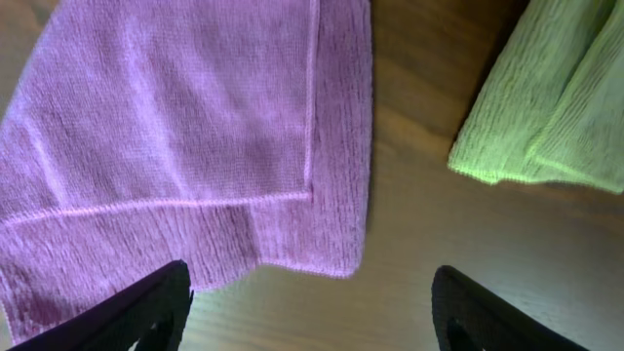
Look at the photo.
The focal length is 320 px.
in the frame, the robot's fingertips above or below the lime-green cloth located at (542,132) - below
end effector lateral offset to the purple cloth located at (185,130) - left 0.072 metres
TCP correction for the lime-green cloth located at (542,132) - right 0.130 metres; up 0.020 metres
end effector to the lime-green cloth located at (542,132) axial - 0.099 metres
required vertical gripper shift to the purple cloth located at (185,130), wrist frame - up 0.018 metres
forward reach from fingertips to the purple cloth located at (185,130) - 0.104 metres
